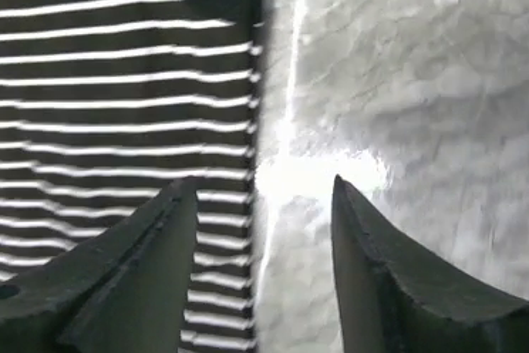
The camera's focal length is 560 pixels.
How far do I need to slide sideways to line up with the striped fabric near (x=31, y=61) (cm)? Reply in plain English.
The TCP must translate sideways to align with the striped fabric near (x=31, y=61), by 9.8 centimetres to the left.
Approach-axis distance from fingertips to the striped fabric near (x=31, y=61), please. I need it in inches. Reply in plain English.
For the fingertips to be even with the striped fabric near (x=31, y=61), the arm must advance 3.3 inches.
